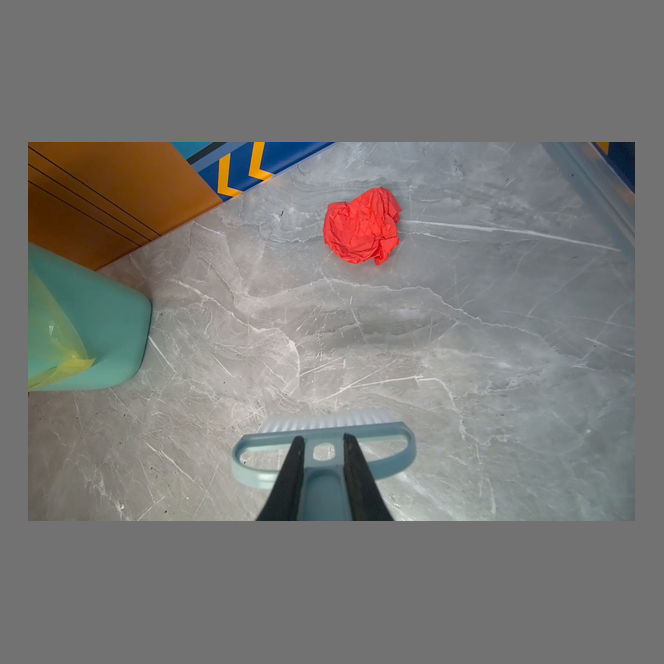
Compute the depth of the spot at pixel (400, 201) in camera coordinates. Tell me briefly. I'd say 31.8cm.
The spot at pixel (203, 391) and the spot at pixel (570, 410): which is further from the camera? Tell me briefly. Farther: the spot at pixel (203, 391)
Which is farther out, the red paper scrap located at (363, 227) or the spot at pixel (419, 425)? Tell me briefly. Looks like the red paper scrap located at (363, 227).
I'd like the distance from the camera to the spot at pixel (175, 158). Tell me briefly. Estimated at 40.8cm.
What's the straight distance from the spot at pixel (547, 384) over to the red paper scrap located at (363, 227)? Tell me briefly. 26.6cm or so.
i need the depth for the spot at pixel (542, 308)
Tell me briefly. About 22.5cm from the camera.
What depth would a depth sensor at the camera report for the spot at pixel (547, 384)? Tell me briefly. It's 20.8cm away.
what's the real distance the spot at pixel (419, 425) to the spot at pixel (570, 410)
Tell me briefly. Roughly 13.2cm.
